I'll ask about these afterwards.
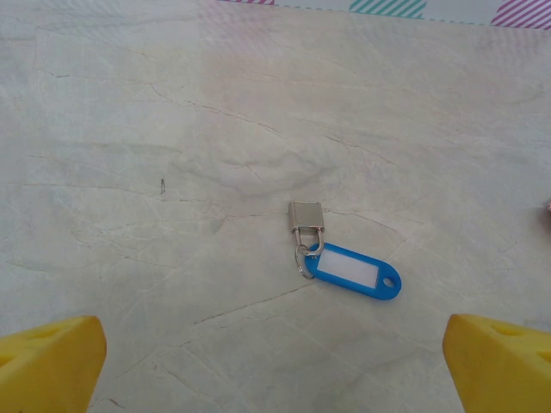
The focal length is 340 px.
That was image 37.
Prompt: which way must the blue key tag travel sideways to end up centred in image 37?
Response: left

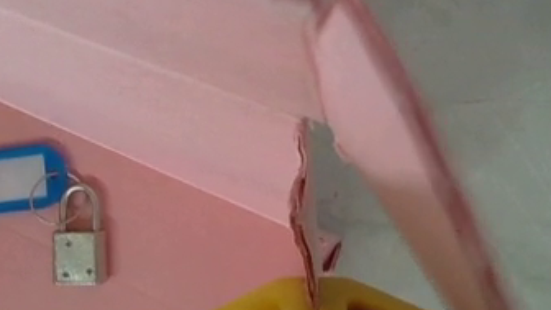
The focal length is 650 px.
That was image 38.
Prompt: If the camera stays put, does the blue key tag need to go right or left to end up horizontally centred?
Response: right

